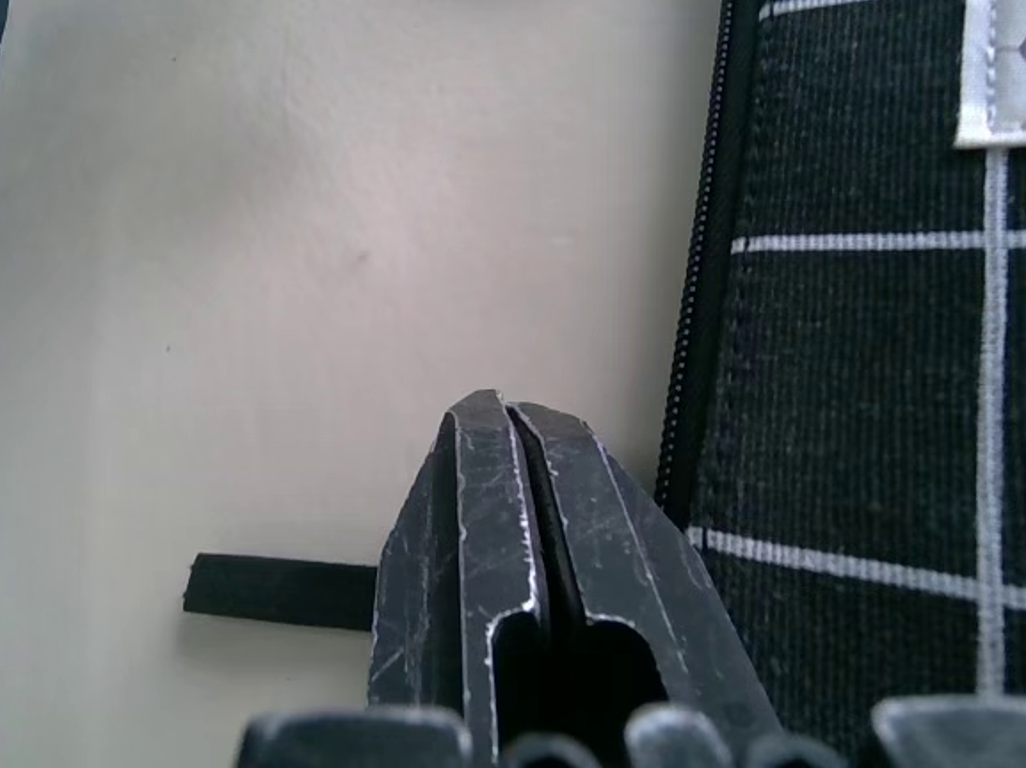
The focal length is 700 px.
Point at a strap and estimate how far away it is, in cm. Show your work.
Pixel: (274, 591)
Edges: (276, 623), (282, 558)
Size in the image = √((282 − 276)² + (623 − 558)²) = 65 px
Real size ≈ 1.1 cm
Depth = focal length × real size ÷ size in the image = 700 × 1.1 ÷ 65 = 11.8 cm
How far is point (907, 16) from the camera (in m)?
0.112
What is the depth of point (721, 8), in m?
0.140
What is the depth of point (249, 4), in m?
0.192
